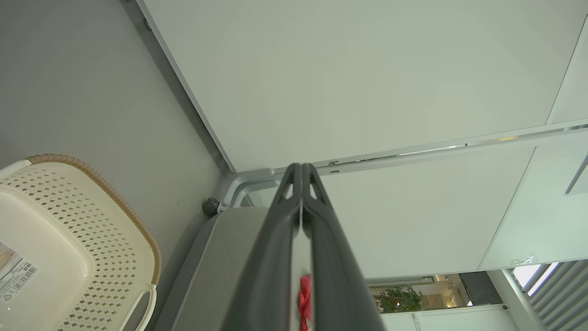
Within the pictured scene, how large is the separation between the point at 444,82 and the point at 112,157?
917 millimetres

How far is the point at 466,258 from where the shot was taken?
4.117 feet

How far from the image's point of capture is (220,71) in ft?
2.25

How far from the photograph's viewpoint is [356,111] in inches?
29.26

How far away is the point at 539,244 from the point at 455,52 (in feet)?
4.39

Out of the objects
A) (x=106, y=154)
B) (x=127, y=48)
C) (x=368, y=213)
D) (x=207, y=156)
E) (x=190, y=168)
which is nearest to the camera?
(x=106, y=154)

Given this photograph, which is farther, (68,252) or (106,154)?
(106,154)

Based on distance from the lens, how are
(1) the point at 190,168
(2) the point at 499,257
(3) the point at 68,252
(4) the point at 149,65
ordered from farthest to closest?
(2) the point at 499,257, (1) the point at 190,168, (4) the point at 149,65, (3) the point at 68,252

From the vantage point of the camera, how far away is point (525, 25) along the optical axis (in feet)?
1.79

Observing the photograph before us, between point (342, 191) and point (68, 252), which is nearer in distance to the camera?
point (68, 252)

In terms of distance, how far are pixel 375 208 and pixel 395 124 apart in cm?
43.3

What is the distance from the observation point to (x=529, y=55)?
1.935 ft

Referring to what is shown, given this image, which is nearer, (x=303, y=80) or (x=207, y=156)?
(x=303, y=80)

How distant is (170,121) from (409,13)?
757mm

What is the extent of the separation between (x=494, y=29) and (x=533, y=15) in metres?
0.09

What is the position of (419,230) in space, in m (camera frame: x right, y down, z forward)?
(0.626, 0.368, 1.115)

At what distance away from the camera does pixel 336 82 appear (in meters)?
0.69

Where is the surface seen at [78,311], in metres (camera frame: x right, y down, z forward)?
(-0.386, 0.278, 0.375)

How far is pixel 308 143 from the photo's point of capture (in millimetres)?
832

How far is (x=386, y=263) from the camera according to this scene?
1.33 meters

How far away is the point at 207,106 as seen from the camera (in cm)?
76.3

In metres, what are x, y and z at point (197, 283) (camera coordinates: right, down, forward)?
(-0.235, 0.310, 0.541)

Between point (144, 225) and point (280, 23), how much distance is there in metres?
0.57
